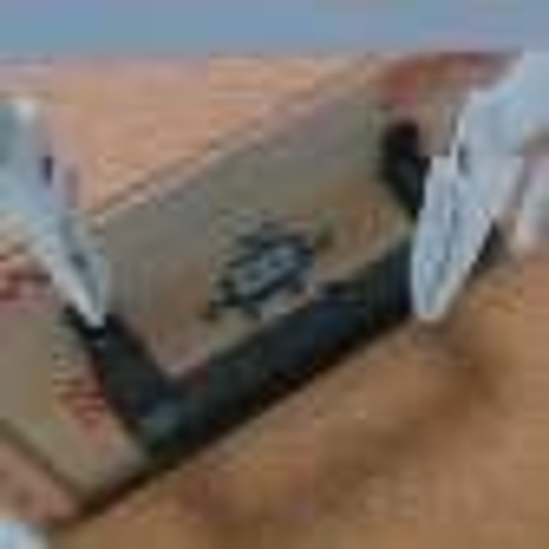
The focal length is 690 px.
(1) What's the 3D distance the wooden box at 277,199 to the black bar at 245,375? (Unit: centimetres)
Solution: 9.3 centimeters
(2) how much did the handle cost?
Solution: can't tell from the photo
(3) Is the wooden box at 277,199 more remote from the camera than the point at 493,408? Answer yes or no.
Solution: No
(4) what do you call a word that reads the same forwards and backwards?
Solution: it's called a palindrome, like 'level'.
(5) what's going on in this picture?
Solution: two pale gripper fingers are near a dark handle on a light wooden surface decorated with pixel-style markings, with a brown surface around it.
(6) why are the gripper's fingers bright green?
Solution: they're not green, they're white or pale grey.
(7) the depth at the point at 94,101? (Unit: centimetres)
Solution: 33.9 centimeters
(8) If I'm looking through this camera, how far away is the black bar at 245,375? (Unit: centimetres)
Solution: 31.7 centimeters
